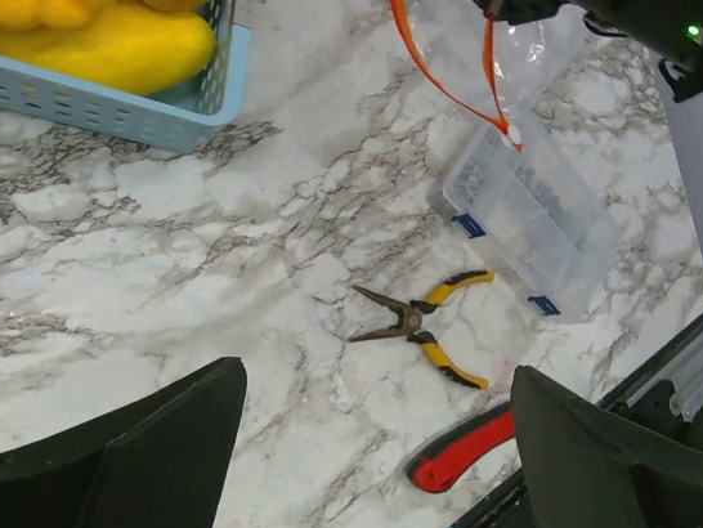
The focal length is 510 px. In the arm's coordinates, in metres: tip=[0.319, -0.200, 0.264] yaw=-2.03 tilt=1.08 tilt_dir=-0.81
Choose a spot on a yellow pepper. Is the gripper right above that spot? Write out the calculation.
Yellow pepper: pixel (21, 19)
Where the gripper would land: (201, 372)
Offset right in the picture ≈ -0.105 m
Offset up in the picture ≈ 0.165 m
Picture right, in the arm's axes = (cos(yaw), sin(yaw)) = (cos(-2.03), sin(-2.03)) = (-0.443, -0.896)
Picture up, in the arm's axes = (-sin(yaw), cos(yaw)) = (0.896, -0.443)
Move = offset right × picture right + offset up × picture up = -0.105 × (-0.443, -0.896) + 0.165 × (0.896, -0.443) = (0.194, 0.021) m
Target = tip + move = (0.319, -0.200) + (0.194, 0.021) = (0.513, -0.179) m
Length of the move = √(0.194² + 0.021²) = 0.195 m
Lined up (within 0.02 m)? 0.195 ≥ 0.02, so no
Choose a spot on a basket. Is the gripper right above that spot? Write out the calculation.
Basket: pixel (173, 119)
Where the gripper would land: (201, 372)
Offset right in the picture ≈ -0.036 m
Offset up in the picture ≈ 0.143 m
Picture right, in the arm's axes = (cos(yaw), sin(yaw)) = (cos(-2.03), sin(-2.03)) = (-0.443, -0.896)
Picture up, in the arm's axes = (-sin(yaw), cos(yaw)) = (0.896, -0.443)
Move = offset right × picture right + offset up × picture up = -0.036 × (-0.443, -0.896) + 0.143 × (0.896, -0.443) = (0.144, -0.031) m
Target = tip + move = (0.319, -0.200) + (0.144, -0.031) = (0.463, -0.231) m
Length of the move = √(0.144² + (-0.031)²) = 0.147 m
Lined up (within 0.02 m)? 0.147 ≥ 0.02, so no
